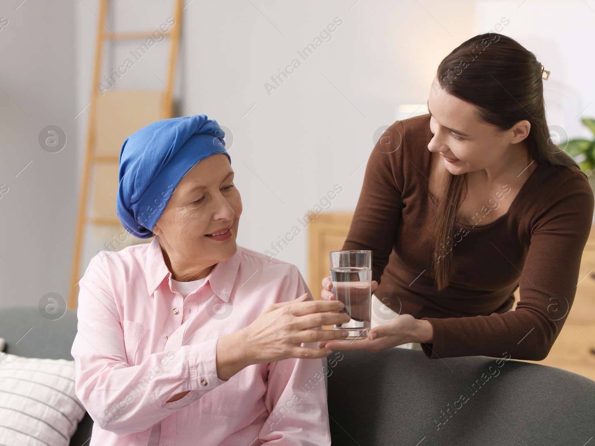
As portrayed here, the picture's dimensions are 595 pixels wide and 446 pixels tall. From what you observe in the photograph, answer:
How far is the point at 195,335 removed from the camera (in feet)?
4.40

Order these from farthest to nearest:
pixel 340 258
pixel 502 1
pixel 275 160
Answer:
pixel 275 160
pixel 502 1
pixel 340 258

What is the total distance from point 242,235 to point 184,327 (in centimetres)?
277

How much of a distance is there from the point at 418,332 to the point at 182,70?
10.6ft

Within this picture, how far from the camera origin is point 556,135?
125 inches

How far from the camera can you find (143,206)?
134cm

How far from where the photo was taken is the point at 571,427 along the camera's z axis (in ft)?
3.79

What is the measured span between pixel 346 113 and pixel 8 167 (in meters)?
2.25

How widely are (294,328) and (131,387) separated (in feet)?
1.28

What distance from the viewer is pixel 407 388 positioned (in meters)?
1.38

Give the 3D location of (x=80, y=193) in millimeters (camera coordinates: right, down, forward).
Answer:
(-1587, -215, 4069)

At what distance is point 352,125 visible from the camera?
3697 millimetres

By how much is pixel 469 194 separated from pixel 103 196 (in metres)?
3.11

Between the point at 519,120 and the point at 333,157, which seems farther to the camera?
the point at 333,157

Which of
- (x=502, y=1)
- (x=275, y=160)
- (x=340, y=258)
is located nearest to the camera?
(x=340, y=258)

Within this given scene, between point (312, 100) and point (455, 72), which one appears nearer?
point (455, 72)

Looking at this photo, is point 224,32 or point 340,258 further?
point 224,32

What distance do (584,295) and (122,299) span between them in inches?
91.5

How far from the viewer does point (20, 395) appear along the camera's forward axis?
1695mm

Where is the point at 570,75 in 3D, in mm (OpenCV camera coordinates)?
(1574, -850, 3164)

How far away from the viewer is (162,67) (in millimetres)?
3974

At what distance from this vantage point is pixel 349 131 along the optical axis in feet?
12.2

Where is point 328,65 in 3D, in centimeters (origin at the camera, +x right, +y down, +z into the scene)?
(21, -106, 372)
